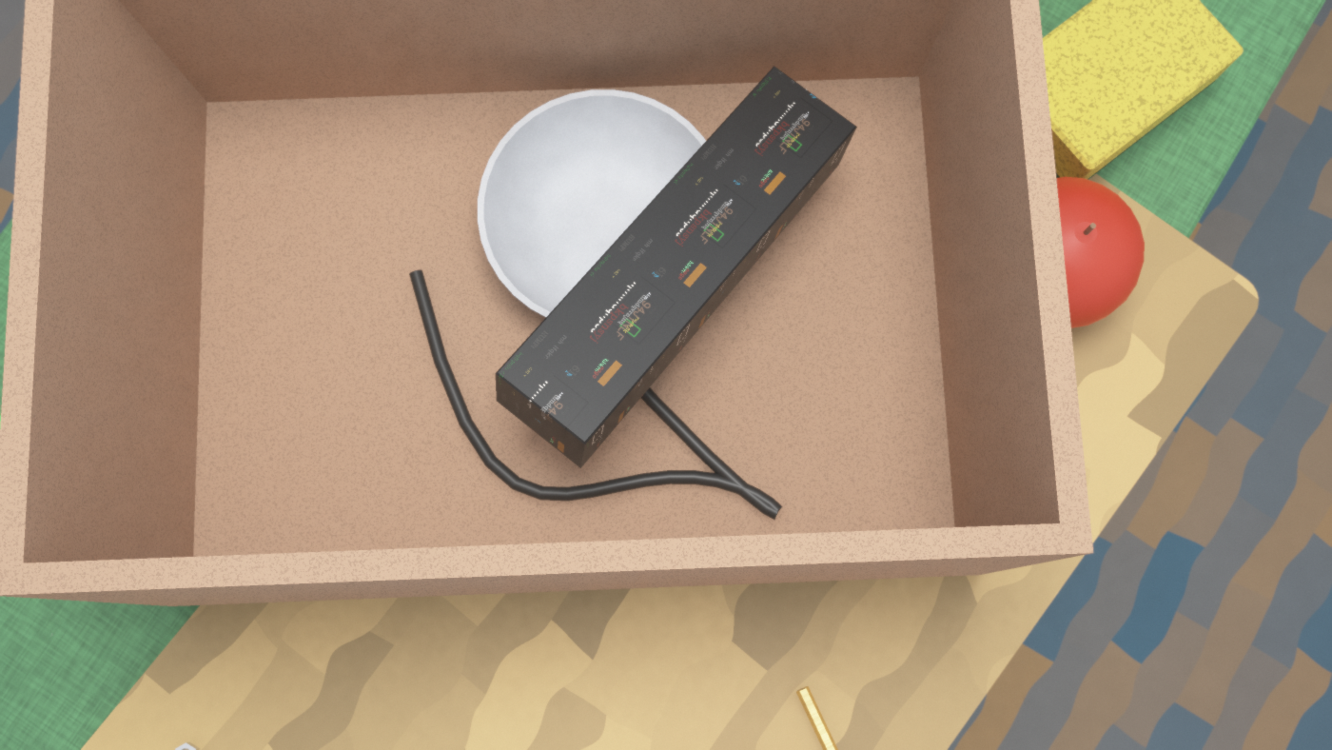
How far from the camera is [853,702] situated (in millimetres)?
614

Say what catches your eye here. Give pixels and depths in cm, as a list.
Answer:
- bowl (575,187): 65.5 cm
- box (673,266): 56.7 cm

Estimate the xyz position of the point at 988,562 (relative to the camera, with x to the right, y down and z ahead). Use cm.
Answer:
(12.0, 7.0, 49.5)

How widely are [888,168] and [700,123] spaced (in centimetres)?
9.6

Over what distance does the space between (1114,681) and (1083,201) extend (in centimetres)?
88.2

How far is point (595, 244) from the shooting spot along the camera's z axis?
0.650m

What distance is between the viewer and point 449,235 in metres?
0.655

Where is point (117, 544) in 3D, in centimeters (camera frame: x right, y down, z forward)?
(-22.2, 6.9, 53.8)

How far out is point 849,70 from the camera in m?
0.660

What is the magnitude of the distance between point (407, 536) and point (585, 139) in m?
0.210

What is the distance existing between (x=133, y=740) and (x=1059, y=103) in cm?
52.5

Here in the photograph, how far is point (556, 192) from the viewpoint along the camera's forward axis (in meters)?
0.655

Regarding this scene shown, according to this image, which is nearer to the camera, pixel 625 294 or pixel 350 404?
pixel 625 294

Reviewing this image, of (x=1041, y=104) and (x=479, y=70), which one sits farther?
(x=479, y=70)

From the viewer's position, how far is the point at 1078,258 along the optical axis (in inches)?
23.21

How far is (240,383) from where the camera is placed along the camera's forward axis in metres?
0.641

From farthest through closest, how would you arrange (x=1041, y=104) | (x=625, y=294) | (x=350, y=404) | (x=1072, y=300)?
(x=350, y=404)
(x=1072, y=300)
(x=625, y=294)
(x=1041, y=104)

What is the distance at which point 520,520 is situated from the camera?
2.060ft
